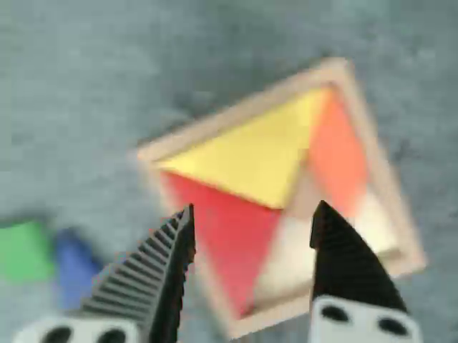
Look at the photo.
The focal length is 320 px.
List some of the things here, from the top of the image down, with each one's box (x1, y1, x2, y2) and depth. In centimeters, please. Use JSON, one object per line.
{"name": "wooden puzzle tray", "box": [137, 59, 426, 338], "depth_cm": 16.9}
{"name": "yellow triangle block", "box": [158, 88, 330, 209], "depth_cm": 16.7}
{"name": "red triangle block", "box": [309, 91, 368, 217], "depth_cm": 16.6}
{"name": "red triangle block", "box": [162, 172, 281, 315], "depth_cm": 17.3}
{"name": "green block", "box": [0, 222, 54, 282], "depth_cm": 18.0}
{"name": "blue block", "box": [55, 229, 103, 309], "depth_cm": 18.5}

